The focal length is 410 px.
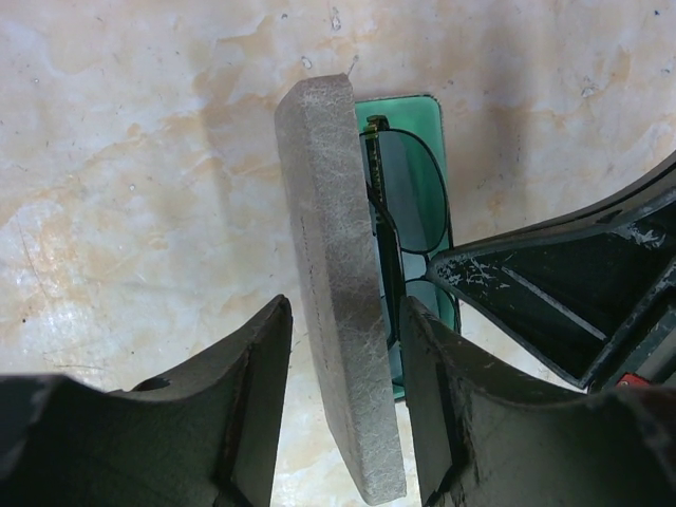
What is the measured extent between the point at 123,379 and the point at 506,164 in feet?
0.777

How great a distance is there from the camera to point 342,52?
0.204m

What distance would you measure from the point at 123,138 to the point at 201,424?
16.9 centimetres

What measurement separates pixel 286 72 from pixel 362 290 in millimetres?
123

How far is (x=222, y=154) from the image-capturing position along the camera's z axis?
0.199m

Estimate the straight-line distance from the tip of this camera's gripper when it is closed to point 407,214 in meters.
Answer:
0.079

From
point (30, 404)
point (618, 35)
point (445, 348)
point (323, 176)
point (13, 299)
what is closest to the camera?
point (30, 404)

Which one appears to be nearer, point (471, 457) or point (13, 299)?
point (471, 457)

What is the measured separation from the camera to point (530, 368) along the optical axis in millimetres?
267

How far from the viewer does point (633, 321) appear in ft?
0.457

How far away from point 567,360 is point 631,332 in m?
0.028

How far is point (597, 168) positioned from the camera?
25.2 centimetres

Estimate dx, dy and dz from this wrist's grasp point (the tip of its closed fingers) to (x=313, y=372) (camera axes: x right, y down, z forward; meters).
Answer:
(-0.018, 0.047, 0.081)

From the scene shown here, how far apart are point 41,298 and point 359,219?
0.160 m

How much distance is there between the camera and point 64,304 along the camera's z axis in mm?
193

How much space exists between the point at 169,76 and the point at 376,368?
0.158 metres

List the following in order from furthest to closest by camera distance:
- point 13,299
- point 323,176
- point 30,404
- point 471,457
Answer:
1. point 13,299
2. point 323,176
3. point 471,457
4. point 30,404

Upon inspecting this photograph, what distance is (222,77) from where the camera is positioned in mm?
193

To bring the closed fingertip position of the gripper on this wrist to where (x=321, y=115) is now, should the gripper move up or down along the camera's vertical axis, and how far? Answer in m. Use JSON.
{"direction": "up", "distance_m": 0.061}

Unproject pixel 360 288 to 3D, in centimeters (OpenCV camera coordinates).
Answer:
(0.6, 1.1, 13.7)

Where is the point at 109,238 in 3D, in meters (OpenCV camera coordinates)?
(-0.110, -0.008, 0.193)

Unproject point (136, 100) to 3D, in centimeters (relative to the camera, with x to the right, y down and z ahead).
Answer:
(-9.4, -7.0, 18.6)

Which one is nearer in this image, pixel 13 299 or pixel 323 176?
pixel 323 176

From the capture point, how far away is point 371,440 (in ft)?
0.489

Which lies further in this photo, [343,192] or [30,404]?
[343,192]

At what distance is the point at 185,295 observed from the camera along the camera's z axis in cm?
20.6

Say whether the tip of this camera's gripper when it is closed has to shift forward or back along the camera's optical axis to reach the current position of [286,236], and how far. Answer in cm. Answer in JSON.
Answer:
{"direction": "forward", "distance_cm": 6.4}
